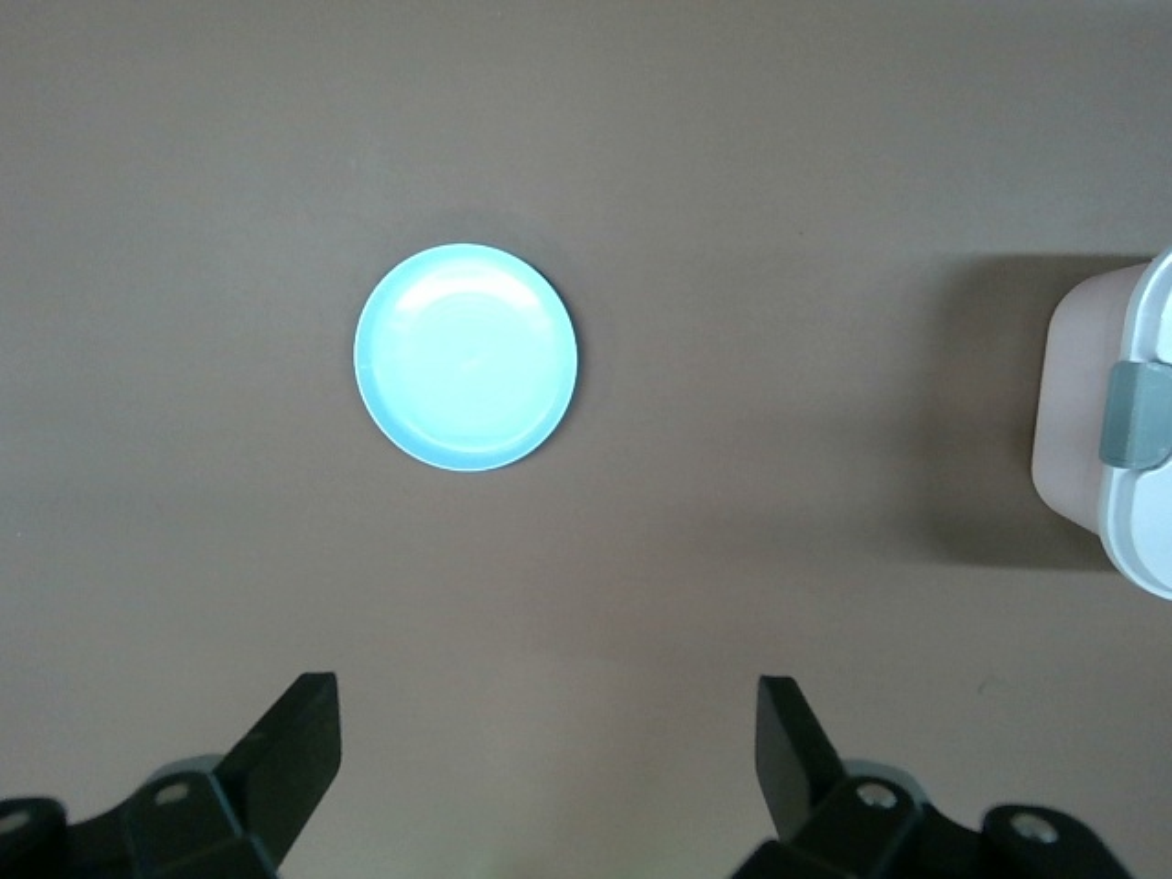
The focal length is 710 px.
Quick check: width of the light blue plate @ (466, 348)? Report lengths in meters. Around 0.18 meters, I'd say.
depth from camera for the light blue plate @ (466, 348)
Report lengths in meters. That's 0.59 meters.
